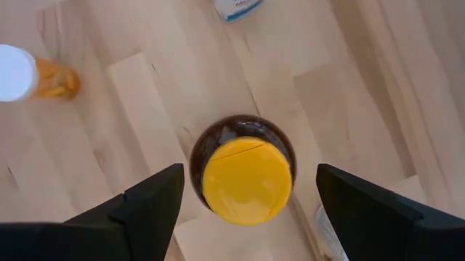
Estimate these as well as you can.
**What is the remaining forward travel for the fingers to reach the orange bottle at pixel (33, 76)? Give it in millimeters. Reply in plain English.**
94 mm more.

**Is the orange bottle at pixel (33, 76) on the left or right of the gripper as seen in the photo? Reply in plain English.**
Going by the photo, left.

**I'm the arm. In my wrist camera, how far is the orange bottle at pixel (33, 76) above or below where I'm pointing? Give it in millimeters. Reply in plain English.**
32 mm up in the wrist view.

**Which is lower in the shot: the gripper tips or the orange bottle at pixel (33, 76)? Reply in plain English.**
In the shot, the gripper tips appear lower than the orange bottle at pixel (33, 76).

